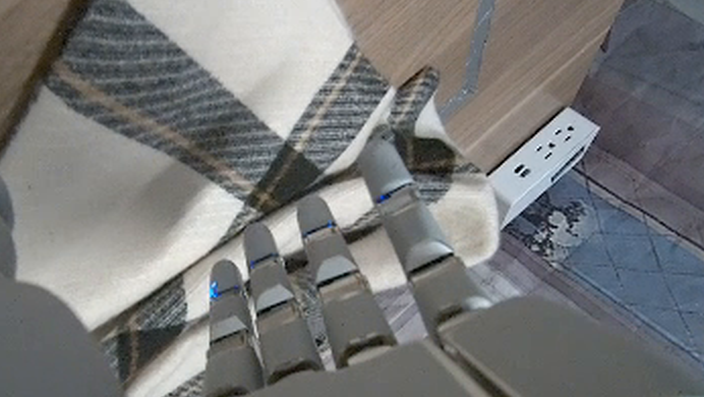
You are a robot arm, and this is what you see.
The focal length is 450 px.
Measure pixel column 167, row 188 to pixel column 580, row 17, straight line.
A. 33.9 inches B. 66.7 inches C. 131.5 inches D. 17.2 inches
D.

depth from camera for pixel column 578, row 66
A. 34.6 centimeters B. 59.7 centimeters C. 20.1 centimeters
B.

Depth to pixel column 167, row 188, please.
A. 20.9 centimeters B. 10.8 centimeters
A.

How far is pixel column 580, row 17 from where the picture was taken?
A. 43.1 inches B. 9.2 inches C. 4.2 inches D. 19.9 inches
D.

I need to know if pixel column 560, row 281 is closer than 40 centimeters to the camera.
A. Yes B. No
B.

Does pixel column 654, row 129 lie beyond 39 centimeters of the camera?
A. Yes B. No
A.

